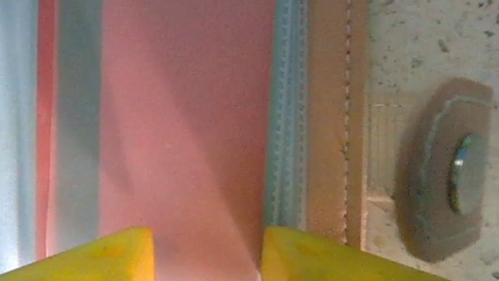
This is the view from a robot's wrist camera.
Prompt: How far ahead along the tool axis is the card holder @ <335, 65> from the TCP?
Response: 1.7 centimetres along the approach axis.

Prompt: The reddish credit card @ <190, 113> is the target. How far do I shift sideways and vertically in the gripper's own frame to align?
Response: It's 0.4 centimetres to the left and 2.2 centimetres up in the gripper's frame.

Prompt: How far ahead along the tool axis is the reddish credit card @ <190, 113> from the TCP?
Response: 1.9 centimetres along the approach axis.

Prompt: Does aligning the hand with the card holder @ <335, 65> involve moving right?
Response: Yes

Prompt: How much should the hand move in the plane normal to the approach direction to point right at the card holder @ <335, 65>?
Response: To center the card holder @ <335, 65> on the tool axis, the gripper moves 2.6 centimetres to the right and 3.4 centimetres up.

